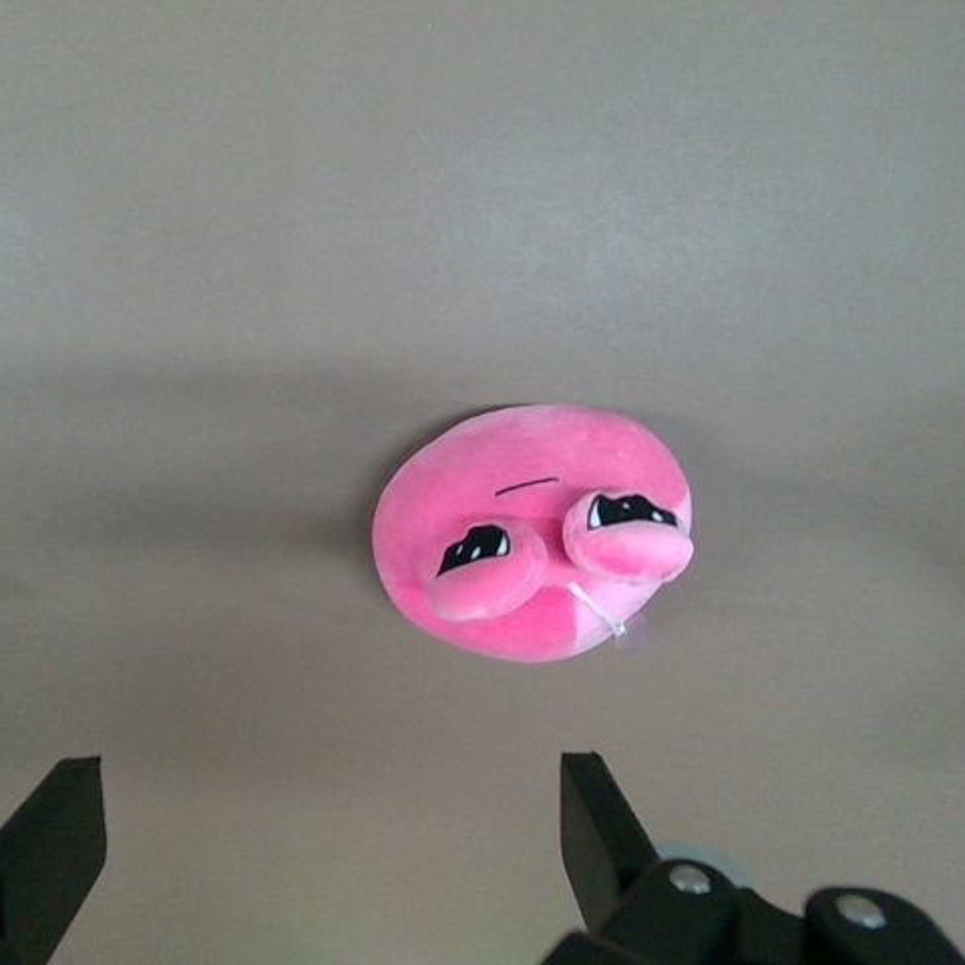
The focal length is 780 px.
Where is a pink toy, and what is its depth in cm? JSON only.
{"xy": [525, 533], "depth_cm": 37.4}
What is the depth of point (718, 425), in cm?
51.9
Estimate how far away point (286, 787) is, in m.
0.616
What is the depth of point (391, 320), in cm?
52.4
